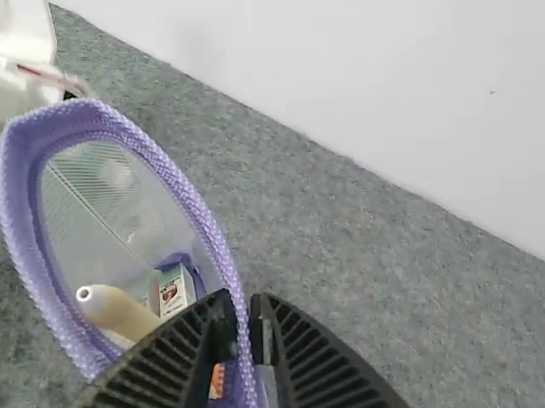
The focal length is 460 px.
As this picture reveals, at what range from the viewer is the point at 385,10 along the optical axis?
0.368 metres

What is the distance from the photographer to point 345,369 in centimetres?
9.3

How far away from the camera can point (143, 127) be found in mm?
406

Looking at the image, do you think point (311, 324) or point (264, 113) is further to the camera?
point (264, 113)

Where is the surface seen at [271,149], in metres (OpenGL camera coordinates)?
(-0.001, 0.053, -0.439)

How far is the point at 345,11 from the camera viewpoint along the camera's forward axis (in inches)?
14.93

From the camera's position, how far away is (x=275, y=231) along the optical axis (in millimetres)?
381

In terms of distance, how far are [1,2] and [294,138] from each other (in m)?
0.263

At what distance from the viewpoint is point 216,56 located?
0.449m

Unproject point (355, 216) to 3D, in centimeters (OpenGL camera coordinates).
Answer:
(7.6, -1.1, -41.9)

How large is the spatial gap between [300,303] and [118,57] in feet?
0.967

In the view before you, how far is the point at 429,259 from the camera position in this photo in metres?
0.414

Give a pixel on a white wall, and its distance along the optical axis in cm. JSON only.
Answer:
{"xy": [371, 60], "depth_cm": 39.8}

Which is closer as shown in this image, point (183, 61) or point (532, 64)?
point (532, 64)

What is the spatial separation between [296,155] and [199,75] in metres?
0.131

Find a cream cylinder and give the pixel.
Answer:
(118, 311)

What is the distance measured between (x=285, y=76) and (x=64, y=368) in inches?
12.05

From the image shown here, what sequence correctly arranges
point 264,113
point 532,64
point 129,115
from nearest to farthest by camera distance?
point 532,64, point 129,115, point 264,113

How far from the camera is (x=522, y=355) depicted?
379mm
